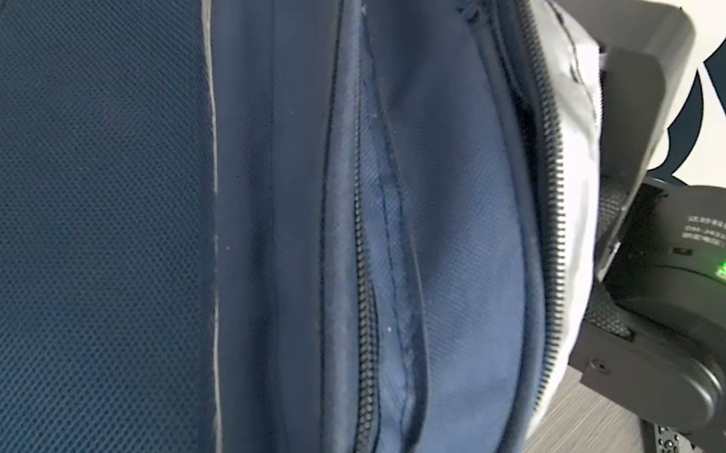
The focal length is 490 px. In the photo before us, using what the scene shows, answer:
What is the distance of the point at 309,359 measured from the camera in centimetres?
9.8

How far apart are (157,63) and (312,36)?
64 mm

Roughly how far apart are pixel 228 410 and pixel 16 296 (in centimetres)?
7.9

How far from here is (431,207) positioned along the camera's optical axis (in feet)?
0.37

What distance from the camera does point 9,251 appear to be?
140mm

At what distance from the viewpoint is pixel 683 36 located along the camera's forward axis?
14.7 cm

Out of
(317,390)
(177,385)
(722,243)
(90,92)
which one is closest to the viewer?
(317,390)

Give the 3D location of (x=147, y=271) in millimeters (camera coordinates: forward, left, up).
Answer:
(129, 59, -12)

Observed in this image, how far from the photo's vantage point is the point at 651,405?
0.18m

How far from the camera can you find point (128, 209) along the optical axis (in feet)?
0.44

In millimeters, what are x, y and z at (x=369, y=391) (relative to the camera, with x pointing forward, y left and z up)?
(103, -1, -32)

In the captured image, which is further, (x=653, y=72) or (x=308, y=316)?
(x=653, y=72)

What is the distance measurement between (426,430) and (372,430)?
0.02 meters

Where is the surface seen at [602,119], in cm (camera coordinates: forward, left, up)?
(14.9, -6.8, 2.9)

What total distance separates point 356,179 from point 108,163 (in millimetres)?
84

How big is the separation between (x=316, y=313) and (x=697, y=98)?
614 mm

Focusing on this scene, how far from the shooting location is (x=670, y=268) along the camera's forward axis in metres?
0.17

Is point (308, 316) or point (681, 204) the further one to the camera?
point (681, 204)

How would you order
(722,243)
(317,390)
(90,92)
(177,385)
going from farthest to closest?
1. (722,243)
2. (90,92)
3. (177,385)
4. (317,390)

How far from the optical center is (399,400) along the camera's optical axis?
11.2 cm

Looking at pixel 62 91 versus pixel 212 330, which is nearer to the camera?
pixel 212 330

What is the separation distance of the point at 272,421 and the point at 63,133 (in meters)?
0.11

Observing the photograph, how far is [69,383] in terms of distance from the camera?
126mm
